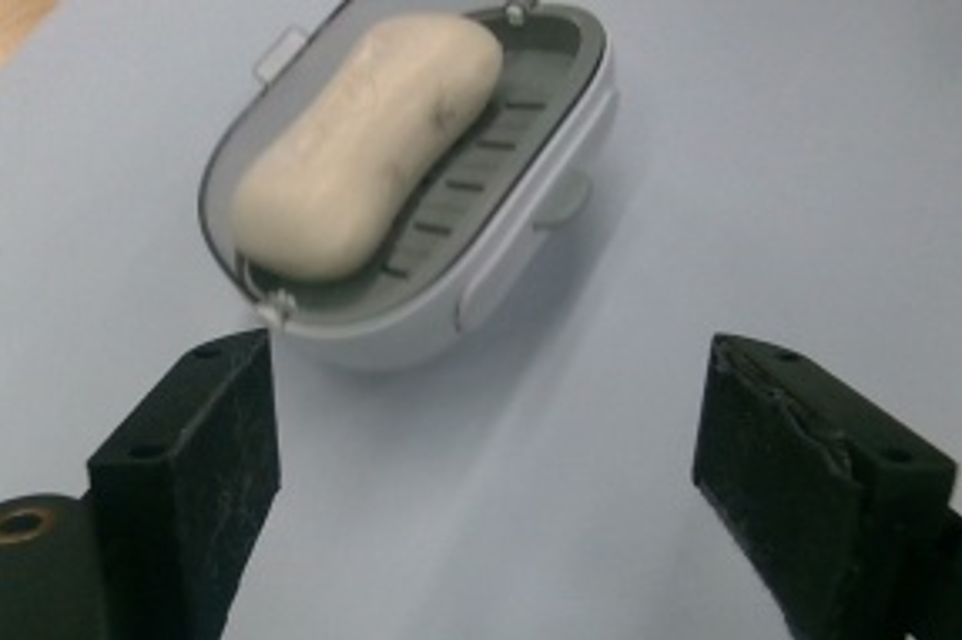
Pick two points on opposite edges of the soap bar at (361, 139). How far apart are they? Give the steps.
Physical size ≈ 3.6 cm
Edge pixels: (312, 100), (417, 184)
Apparent size = √((417 − 312)² + (184 − 100)²) = 134 px
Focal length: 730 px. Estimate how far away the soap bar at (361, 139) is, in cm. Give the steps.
Distance = focal length × physical size / apparent size = 730 × 3.6 / 134 = 19.6 cm
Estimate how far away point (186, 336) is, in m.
0.241
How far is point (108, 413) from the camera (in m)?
0.233
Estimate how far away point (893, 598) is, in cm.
7.8
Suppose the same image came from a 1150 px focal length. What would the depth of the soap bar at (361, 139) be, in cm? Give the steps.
Distance = focal length × physical size / apparent size = 1150 × 3.6 / 134 = 30.9 cm
